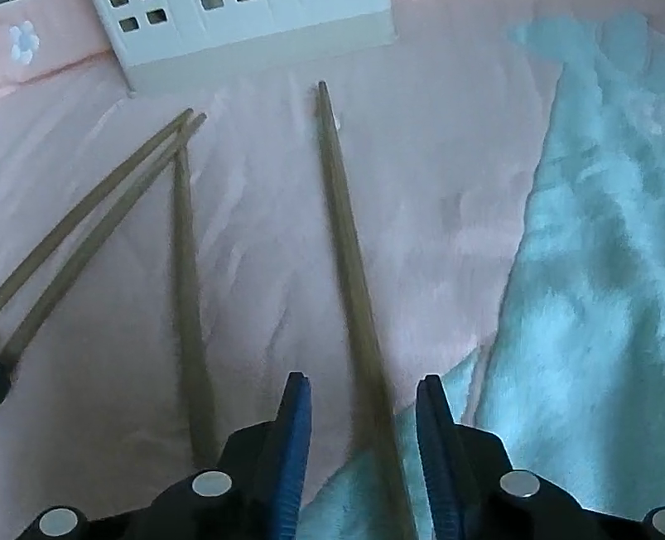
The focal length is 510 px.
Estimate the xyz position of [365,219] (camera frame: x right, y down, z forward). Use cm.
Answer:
(1.2, -1.9, 19.2)

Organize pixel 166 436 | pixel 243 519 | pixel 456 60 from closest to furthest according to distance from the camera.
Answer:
pixel 243 519
pixel 166 436
pixel 456 60

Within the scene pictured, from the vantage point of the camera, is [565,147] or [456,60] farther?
[456,60]

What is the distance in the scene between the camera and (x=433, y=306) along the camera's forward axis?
0.16m

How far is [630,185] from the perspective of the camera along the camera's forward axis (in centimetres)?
17.5

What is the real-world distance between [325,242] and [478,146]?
0.08 meters

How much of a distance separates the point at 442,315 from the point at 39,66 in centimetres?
47.4

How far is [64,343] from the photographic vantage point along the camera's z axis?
0.18 metres

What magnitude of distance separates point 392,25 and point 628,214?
202mm

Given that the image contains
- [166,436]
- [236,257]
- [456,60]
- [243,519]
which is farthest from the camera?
[456,60]

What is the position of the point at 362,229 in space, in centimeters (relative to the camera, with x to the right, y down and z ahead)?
(1.1, -1.5, 18.9)

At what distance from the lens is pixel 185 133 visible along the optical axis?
10.49 inches

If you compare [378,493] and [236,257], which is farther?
[236,257]

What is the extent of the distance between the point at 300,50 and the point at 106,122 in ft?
0.45

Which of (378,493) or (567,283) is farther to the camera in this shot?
(567,283)

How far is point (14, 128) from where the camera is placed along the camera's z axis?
13.84 inches

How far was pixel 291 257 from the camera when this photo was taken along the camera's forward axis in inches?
7.33

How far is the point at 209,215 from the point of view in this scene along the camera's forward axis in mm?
214

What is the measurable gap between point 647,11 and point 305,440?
37.6cm

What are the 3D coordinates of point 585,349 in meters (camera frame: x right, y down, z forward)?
(0.073, 0.023, 0.133)

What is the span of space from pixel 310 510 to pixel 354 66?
0.24 m

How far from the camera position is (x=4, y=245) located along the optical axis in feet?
0.78

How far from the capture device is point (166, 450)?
142 millimetres
